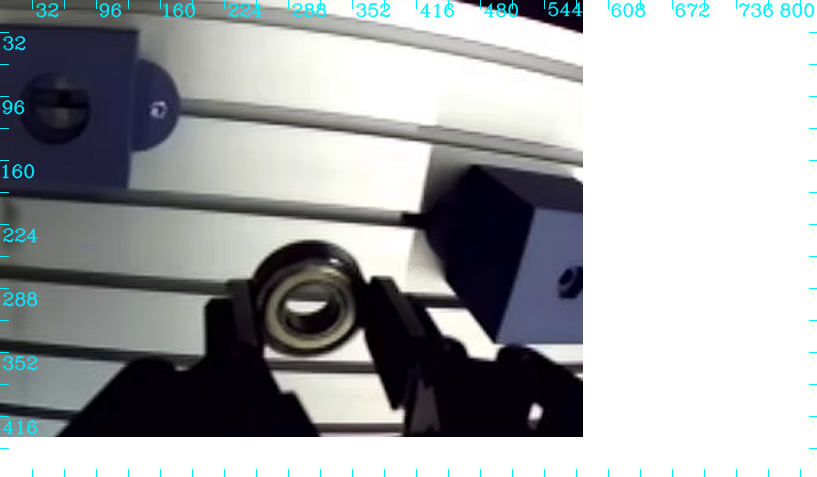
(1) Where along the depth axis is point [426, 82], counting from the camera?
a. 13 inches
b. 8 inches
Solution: a
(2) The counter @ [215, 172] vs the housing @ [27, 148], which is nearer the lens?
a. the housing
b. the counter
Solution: a
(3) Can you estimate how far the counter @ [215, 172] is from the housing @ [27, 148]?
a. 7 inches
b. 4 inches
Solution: b
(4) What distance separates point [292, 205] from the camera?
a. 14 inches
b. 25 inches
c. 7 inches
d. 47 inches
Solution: a
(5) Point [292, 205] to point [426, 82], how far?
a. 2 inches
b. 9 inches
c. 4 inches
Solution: c
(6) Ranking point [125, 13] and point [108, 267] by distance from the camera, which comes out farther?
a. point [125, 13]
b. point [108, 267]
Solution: b
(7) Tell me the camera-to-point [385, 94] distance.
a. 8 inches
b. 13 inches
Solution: b
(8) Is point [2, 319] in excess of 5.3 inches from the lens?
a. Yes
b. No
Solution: a
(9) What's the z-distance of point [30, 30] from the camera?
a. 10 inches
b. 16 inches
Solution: a
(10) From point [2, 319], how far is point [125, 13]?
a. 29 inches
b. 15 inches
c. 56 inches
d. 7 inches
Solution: d
